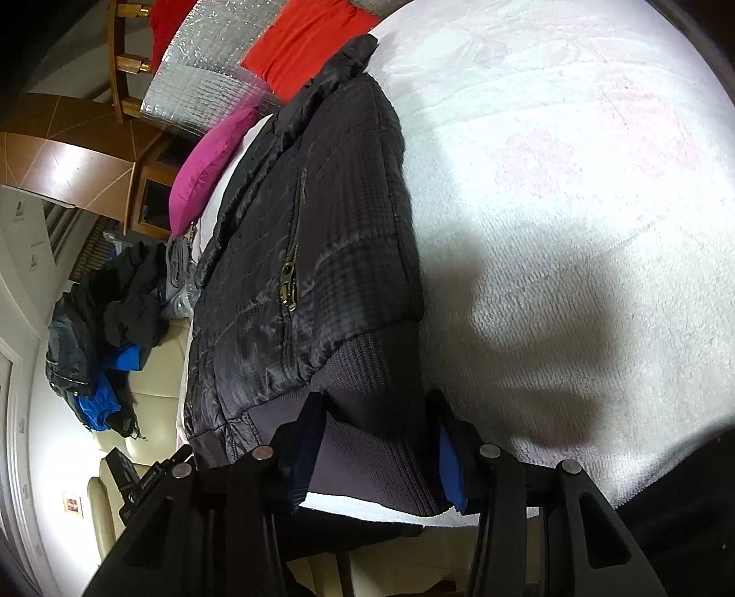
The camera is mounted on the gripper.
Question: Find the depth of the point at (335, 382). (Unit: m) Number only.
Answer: 0.107

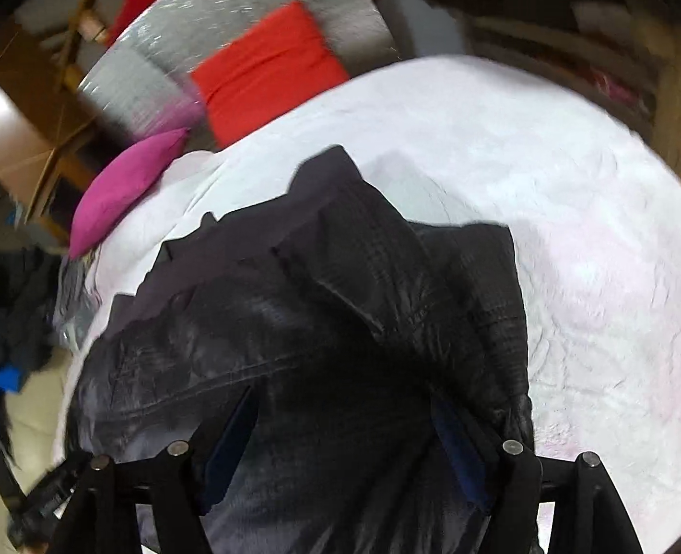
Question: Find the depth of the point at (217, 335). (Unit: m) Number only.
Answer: 0.158

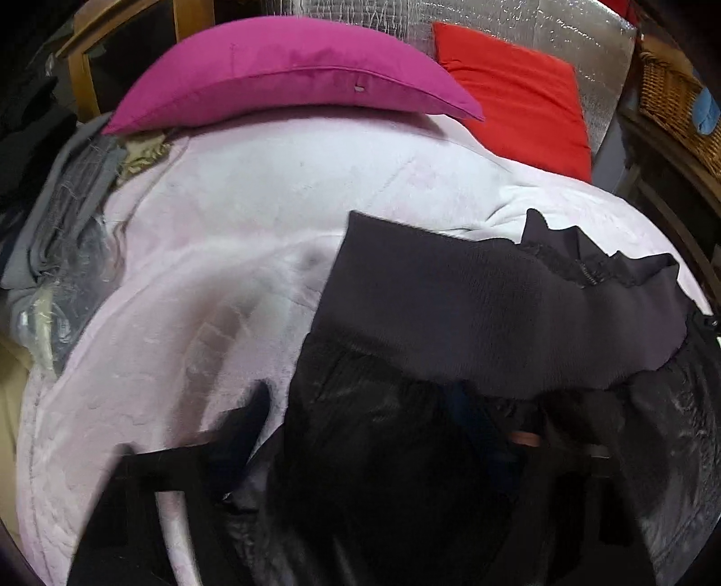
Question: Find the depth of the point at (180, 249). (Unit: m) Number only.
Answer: 0.251

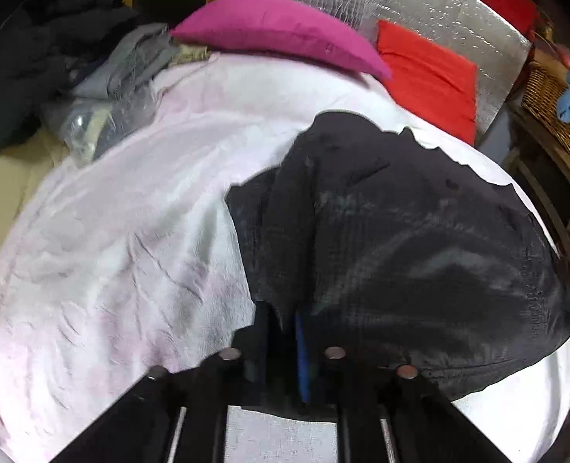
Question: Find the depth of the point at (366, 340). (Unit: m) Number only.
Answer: 0.119

